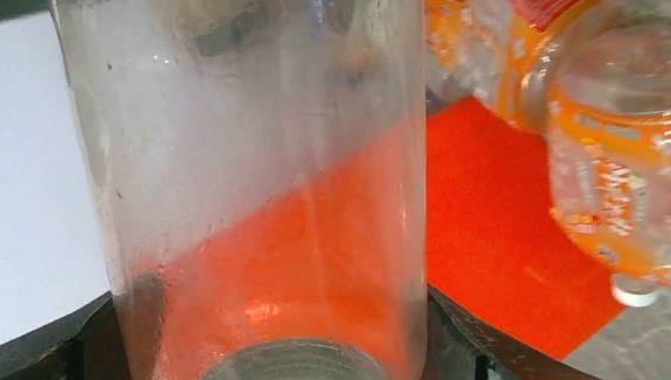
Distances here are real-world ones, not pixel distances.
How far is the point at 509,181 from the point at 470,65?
4.15 inches

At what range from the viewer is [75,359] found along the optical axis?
84 millimetres

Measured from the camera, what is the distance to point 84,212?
701 mm

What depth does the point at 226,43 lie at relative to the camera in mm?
74

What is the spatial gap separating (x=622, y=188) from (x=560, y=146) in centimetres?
4.3

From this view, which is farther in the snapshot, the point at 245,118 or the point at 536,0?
the point at 536,0

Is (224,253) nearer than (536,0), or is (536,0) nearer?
(224,253)

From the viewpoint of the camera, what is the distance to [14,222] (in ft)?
2.27

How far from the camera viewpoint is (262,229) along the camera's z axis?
0.08 metres

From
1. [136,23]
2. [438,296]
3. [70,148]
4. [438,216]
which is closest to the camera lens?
[136,23]

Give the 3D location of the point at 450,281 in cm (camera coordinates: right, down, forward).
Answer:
(9.4, 7.6, 41.5)

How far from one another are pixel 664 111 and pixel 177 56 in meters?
0.26

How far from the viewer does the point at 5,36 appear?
2.482 ft

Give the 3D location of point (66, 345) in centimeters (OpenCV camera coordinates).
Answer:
(-4.8, 2.7, 8.4)

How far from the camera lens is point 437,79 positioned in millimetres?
476

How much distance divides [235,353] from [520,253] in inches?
15.05

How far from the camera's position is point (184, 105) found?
2.97 inches
